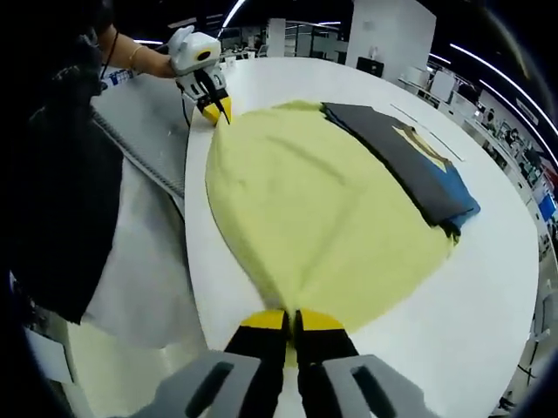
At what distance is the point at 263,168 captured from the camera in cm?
19.3

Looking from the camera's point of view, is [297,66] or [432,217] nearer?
[432,217]

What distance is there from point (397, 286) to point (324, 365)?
103 mm

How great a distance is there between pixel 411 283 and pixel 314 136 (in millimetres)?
222

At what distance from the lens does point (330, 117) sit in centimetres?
28.7

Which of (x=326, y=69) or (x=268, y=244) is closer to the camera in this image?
(x=268, y=244)

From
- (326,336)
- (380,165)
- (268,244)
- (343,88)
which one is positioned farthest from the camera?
(343,88)

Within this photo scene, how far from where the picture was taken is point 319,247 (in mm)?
140

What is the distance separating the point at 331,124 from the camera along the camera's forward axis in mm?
274

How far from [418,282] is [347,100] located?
448mm

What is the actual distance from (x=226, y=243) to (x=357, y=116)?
0.33 meters

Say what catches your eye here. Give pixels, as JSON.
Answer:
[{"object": "grey mesh chair", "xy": [139, 131]}, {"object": "tabletop", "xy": [488, 287]}]

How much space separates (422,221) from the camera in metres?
0.17

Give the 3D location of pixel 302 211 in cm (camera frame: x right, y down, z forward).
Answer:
(1.2, -1.2, 16.1)

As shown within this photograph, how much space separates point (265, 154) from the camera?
209 mm

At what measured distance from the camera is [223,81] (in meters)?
0.24

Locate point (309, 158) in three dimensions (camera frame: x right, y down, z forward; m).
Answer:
(0.025, -0.079, 0.208)

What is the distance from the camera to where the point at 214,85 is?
0.753 ft
